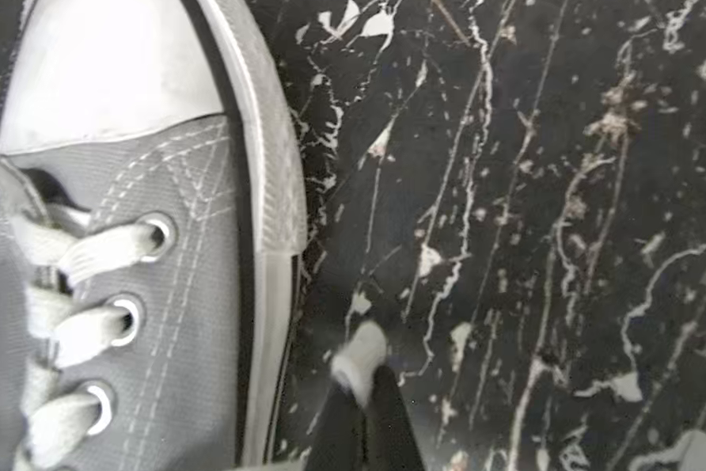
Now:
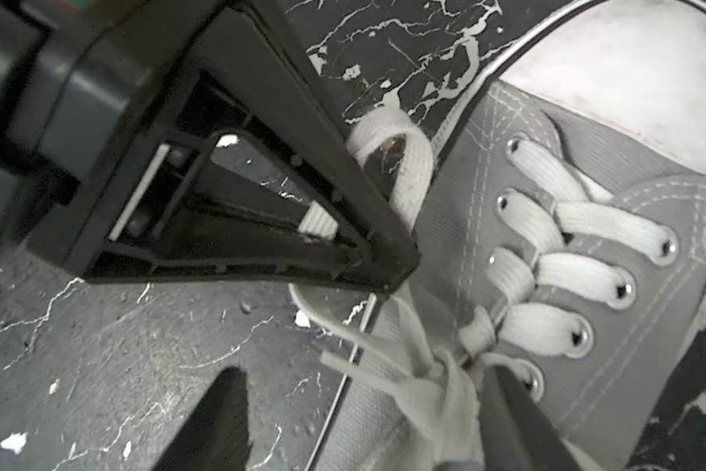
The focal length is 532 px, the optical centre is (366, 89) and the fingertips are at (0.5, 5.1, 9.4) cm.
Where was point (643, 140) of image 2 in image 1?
[92, 139]
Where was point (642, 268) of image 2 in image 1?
[138, 279]
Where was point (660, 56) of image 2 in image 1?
[85, 29]
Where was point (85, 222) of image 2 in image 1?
out of view
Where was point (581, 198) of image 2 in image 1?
[68, 244]
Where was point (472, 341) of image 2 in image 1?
out of view
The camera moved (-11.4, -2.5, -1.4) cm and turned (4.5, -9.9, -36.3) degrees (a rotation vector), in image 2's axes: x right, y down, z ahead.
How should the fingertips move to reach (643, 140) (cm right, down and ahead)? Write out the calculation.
Same point in image 1: (92, 139)
Lens distortion: small
Corrected for the turn = (92, 139) rotated by (-4.5, 9.9, 36.3) degrees = (204, 40)
Disparity in x = 204 - 643 = -439 px
Pixels from centre = 204 - 366 = -162 px
Depth = (focal length * move right - pixels from centre * move ahead) / disparity = (532 * (-11.4) - (-162) * (-1.4)) / (-439) = (-6064.8 - 226.8) / (-439) = -6291.6 / (-439) = 14.3 cm
Right of the camera = (x - centre x) * depth / focal length = (643 - 366) * 14.3 / 532 = 7.4 cm
Down from the camera = (y - centre y) * depth / focal length = (140 - 89) * 14.3 / 532 = 1.4 cm
From the fingertips = (right, down, depth) - fingertips = (7.4, 1.4, 14.3) - (0.5, 5.1, 9.4) = (6.9, -3.7, 4.9) cm
Between the fingers? no
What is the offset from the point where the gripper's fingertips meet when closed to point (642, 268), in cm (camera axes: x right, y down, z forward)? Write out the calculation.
Same point in image 1: (138, 279)
Lens distortion: small
Corrected for the turn = (138, 279) rotated by (-4.5, 9.9, 36.3) degrees = (156, 171)
Disparity in x = 156 - 642 = -486 px
Pixels from centre = 156 - 366 = -210 px
Depth = (focal length * move right - pixels from centre * move ahead) / disparity = (532 * (-11.4) - (-210) * (-1.4)) / (-486) = (-6064.8 - 294) / (-486) = -6358.8 / (-486) = 13.1 cm
Right of the camera ≈ 6.8 cm
Down from the camera ≈ 4.1 cm
From the fingertips = (right, down, depth) - fingertips = (6.8, 4.1, 13.1) - (0.5, 5.1, 9.4) = (6.3, -1.0, 3.7) cm
Between the fingers? no
